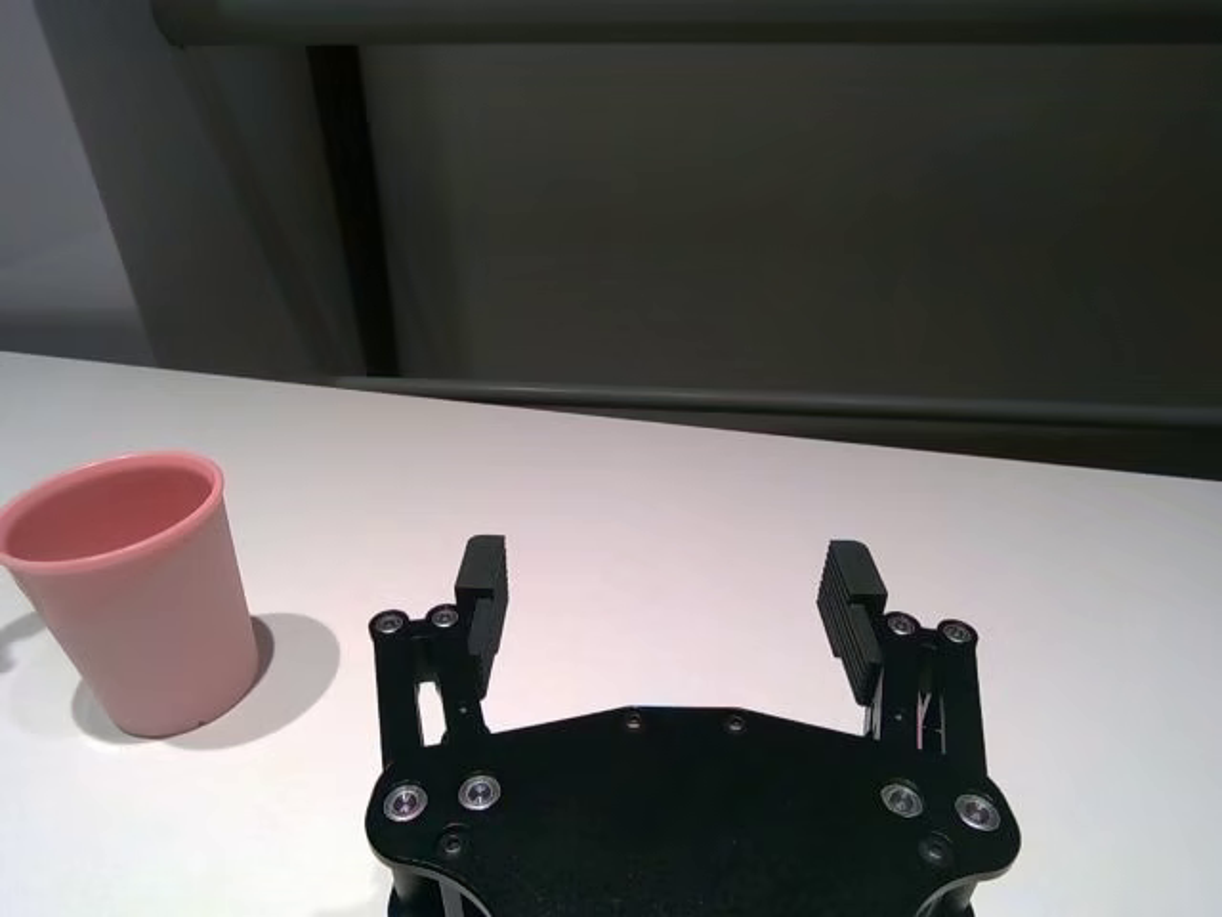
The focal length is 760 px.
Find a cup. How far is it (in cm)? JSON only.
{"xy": [167, 583], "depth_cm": 23.5}
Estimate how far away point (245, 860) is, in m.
0.224
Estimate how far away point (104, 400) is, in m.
0.498
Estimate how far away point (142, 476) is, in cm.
26.7
